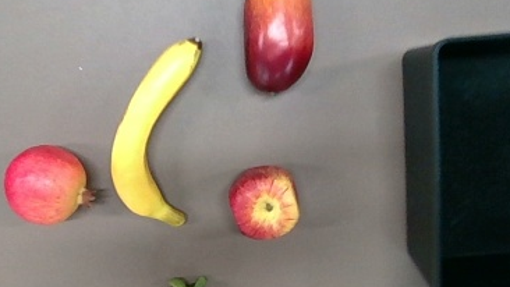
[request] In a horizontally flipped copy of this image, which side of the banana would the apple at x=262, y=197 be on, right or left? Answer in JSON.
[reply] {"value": "left"}
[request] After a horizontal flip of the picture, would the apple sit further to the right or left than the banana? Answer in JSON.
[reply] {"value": "left"}
